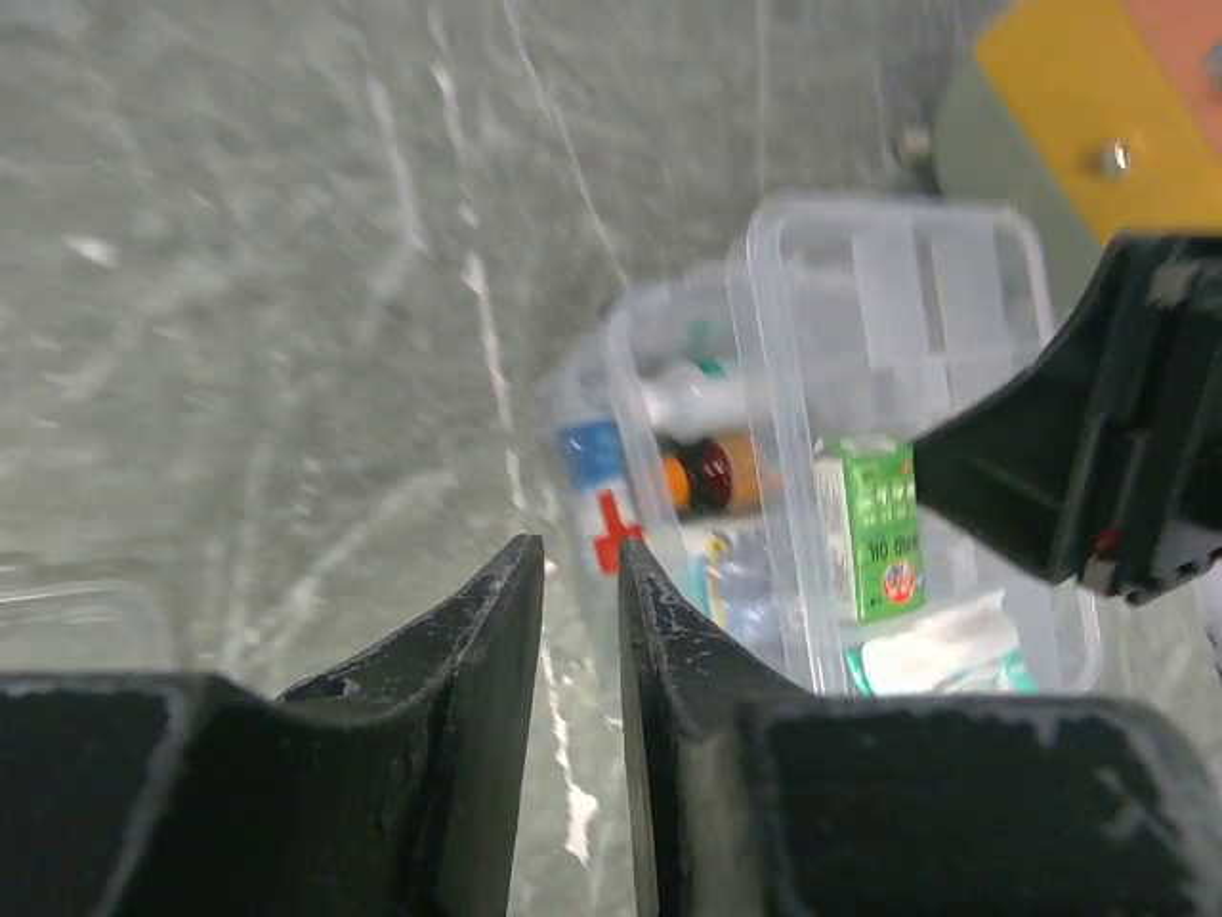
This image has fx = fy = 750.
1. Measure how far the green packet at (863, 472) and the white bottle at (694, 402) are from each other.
162 millimetres
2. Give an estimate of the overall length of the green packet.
64 millimetres
